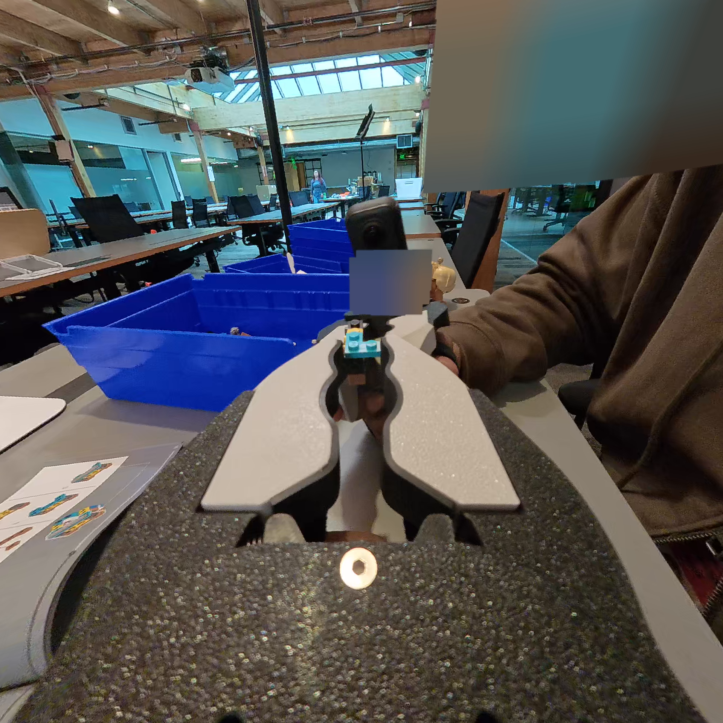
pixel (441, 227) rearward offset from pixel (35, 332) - 0.79 m
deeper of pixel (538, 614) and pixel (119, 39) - pixel (119, 39)
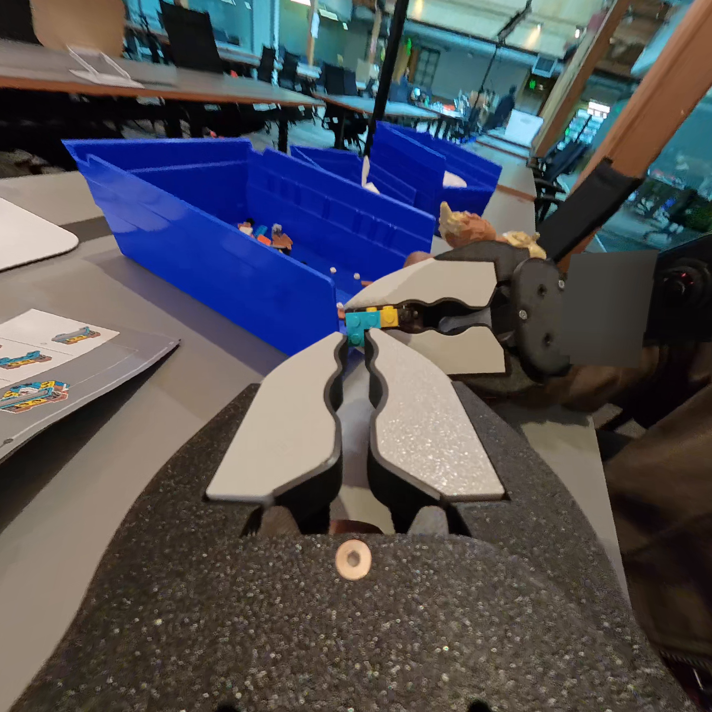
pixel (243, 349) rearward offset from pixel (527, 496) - 0.21 m
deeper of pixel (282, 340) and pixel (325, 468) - pixel (282, 340)
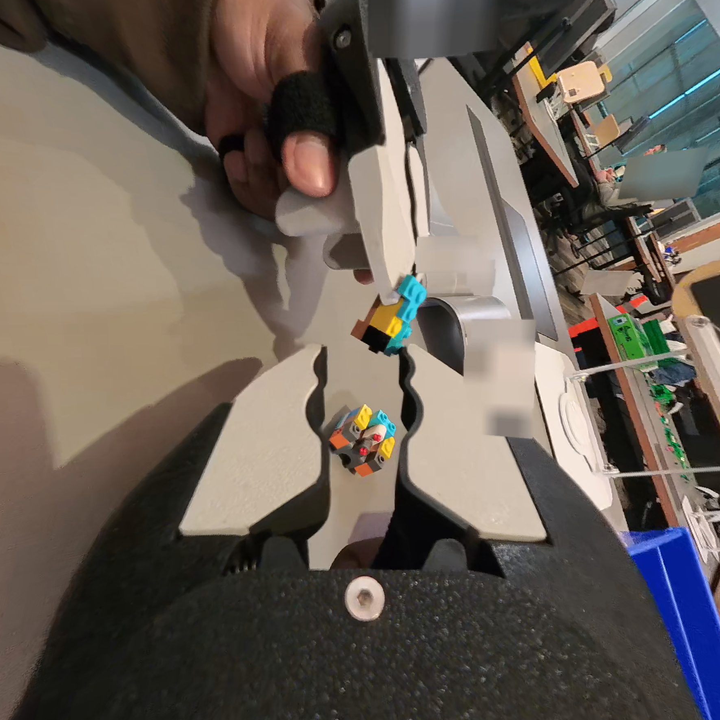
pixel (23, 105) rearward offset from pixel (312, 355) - 0.04 m
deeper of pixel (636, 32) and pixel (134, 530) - pixel (636, 32)
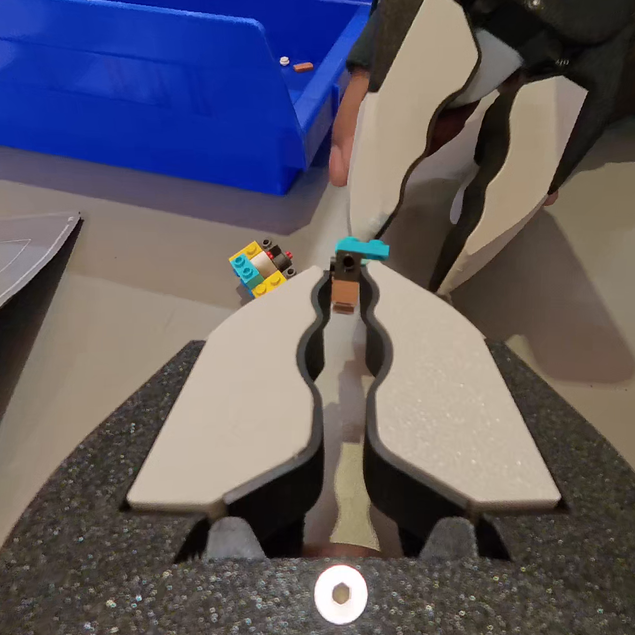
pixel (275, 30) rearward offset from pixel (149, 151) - 0.10 m
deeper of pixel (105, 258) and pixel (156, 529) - pixel (105, 258)
